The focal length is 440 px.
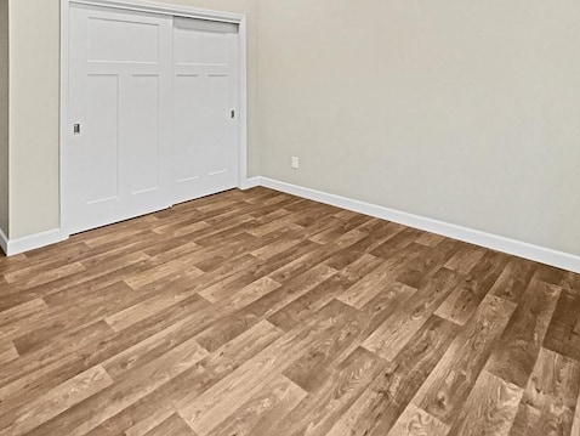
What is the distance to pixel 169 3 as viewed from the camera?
158 inches

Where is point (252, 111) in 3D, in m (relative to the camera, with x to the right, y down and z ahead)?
(-0.46, -1.31, 5.29)

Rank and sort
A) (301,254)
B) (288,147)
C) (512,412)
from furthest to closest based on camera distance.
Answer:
(288,147), (301,254), (512,412)

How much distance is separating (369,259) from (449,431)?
1.76m

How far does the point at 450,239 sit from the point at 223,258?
2050 mm

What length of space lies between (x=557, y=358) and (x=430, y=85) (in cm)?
248

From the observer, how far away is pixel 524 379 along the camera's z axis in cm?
224

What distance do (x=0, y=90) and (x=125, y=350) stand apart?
8.15 feet

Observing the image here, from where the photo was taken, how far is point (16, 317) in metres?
2.46

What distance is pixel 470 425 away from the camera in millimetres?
1916

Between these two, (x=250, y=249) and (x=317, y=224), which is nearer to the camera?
(x=250, y=249)

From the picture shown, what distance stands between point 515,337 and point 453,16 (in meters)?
2.64

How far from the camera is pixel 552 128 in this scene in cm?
346

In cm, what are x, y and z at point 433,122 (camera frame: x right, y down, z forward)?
(129, -87, 404)

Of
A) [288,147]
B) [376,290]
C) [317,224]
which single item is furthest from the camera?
[288,147]

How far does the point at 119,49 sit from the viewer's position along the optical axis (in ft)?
12.4

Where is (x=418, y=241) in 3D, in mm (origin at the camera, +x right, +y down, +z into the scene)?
(1119, 200, 3974)

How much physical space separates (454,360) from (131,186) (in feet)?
10.4

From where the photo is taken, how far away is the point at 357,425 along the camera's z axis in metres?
1.87

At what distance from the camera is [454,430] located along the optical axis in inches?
74.2

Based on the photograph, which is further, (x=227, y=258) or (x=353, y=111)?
(x=353, y=111)

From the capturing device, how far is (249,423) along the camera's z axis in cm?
183

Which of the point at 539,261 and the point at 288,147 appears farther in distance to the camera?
the point at 288,147
